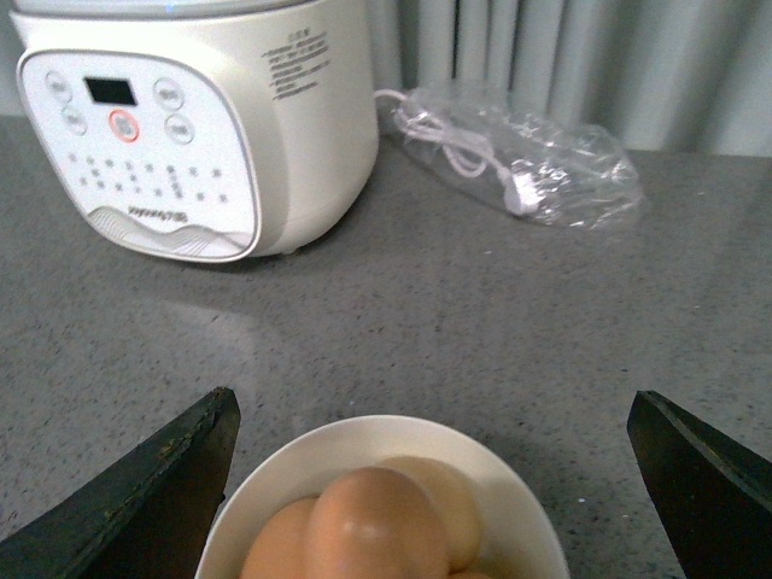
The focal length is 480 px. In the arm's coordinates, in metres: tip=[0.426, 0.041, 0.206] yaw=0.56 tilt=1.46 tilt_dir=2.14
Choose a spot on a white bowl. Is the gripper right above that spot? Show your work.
White bowl: pixel (521, 548)
Going straight down, the gripper lands at: (427, 519)
Offset right in the image ≈ 0.032 m
Offset up in the image ≈ 0.014 m (measured in the arm's xy plane; from this camera angle, the point appears below the landing spot)
Image right, in the arm's axes = (cos(yaw), sin(yaw)) = (cos(0.56), sin(0.56)) = (0.847, 0.531)
Image up, in the arm's axes = (-sin(yaw), cos(yaw)) = (-0.531, 0.847)
Move = offset right × image right + offset up × image up = 0.032 × (0.847, 0.531) + 0.014 × (-0.531, 0.847) = (0.020, 0.029) m
New position = tip + move = (0.426, 0.041) + (0.020, 0.029) = (0.446, 0.070) m
Distance to move = √(0.020² + 0.029²) = 0.035 m
Lined up (within 0.02 m)? 0.035 ≥ 0.02, so no
